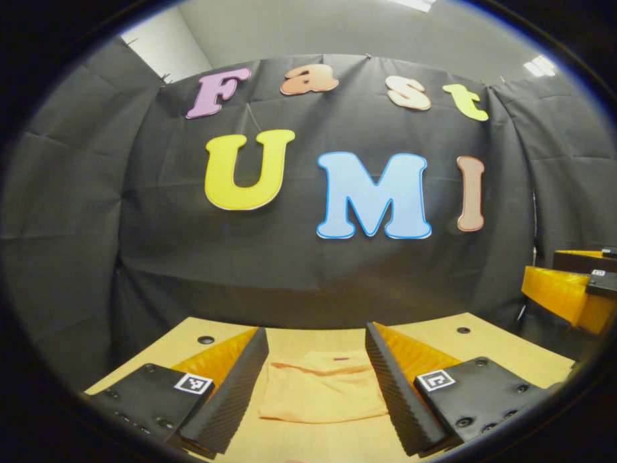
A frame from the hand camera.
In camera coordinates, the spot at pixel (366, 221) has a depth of 0.687 meters.
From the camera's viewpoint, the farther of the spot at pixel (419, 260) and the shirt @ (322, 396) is the spot at pixel (419, 260).
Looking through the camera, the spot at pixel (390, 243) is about 0.692 meters away.
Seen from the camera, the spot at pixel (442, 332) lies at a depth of 0.539 meters.
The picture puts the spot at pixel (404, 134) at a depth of 0.700 meters.
